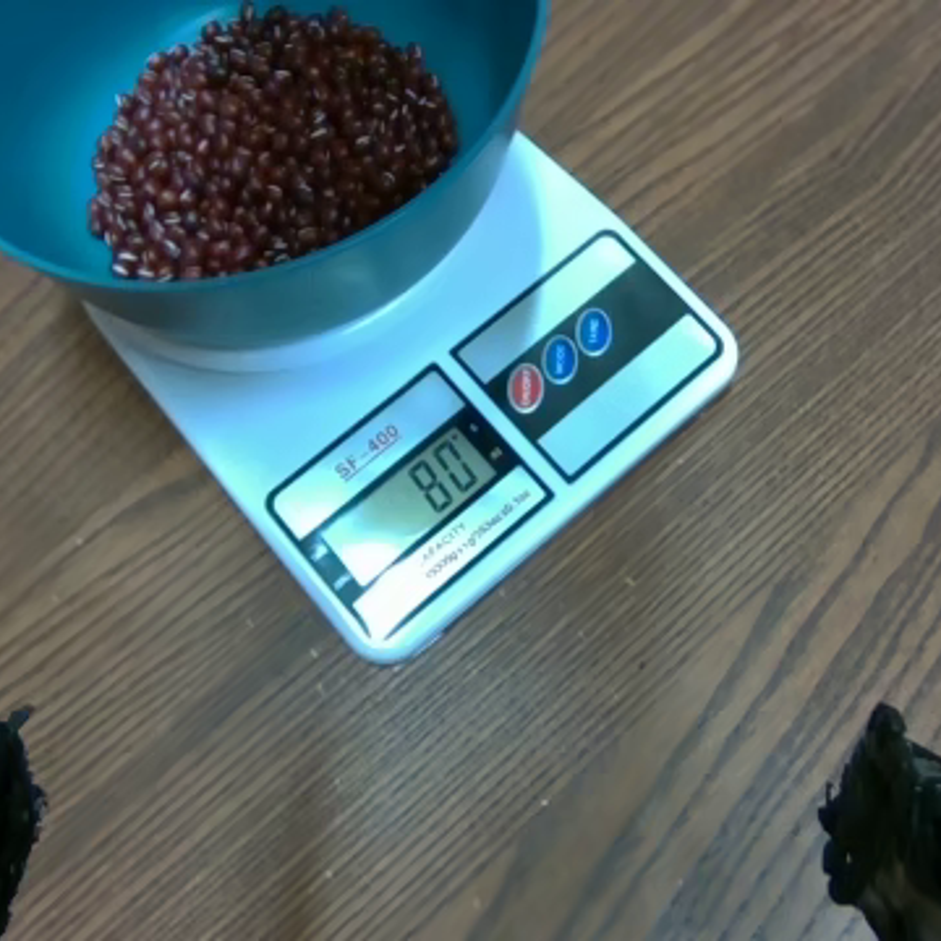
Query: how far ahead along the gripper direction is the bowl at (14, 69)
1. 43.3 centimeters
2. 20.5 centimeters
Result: 2.
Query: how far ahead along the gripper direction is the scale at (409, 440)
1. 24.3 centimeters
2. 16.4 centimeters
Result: 2.
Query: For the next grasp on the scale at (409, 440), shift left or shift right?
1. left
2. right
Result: 1.
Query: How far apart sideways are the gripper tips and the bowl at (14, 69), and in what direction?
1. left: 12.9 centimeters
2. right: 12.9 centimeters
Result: 1.
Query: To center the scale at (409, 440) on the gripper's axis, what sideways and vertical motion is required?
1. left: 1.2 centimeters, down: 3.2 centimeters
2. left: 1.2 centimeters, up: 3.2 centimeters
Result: 1.
